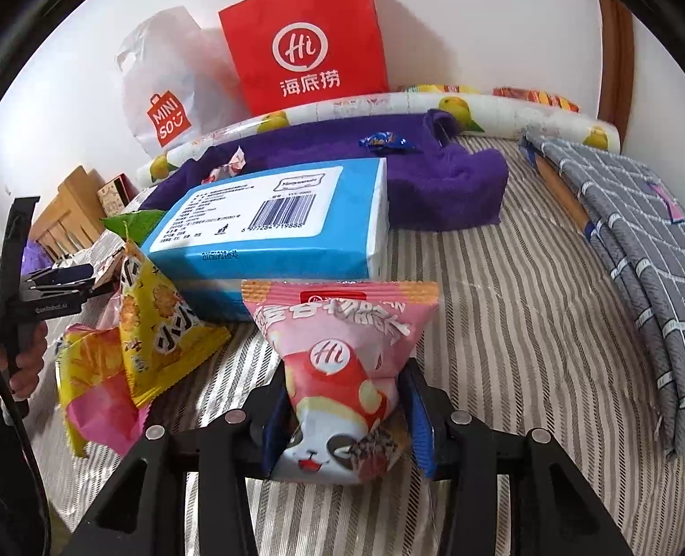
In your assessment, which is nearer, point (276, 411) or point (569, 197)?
point (276, 411)

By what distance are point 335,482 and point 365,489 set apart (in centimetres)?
3.4

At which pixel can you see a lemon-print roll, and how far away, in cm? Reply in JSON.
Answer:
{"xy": [501, 108], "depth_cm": 27.4}

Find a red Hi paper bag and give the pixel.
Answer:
(309, 50)

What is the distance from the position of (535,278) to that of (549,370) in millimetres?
64

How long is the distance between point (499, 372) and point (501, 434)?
0.175 feet

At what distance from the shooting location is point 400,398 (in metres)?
0.10

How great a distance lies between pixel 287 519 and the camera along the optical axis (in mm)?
82

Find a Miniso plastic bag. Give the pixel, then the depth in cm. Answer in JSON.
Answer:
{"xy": [164, 108], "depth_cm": 35.1}

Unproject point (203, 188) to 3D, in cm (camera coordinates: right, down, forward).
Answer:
(-10.2, -6.8, 18.0)

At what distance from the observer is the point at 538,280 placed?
143 mm

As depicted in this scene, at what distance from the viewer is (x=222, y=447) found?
0.196 feet

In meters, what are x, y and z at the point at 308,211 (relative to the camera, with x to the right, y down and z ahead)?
(-0.016, -0.031, 0.124)

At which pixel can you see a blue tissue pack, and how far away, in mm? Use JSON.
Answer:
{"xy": [272, 222], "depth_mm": 124}

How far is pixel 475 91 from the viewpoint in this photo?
0.35 meters

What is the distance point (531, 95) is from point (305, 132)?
1.281ft

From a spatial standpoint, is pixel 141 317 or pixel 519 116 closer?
pixel 141 317

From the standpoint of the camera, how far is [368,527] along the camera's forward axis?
3.02 inches

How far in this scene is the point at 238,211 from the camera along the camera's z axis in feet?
0.46

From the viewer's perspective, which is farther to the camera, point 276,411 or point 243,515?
point 276,411

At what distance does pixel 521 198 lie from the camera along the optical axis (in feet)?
0.67

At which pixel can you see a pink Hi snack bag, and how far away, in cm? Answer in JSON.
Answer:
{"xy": [339, 339], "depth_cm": 8.6}
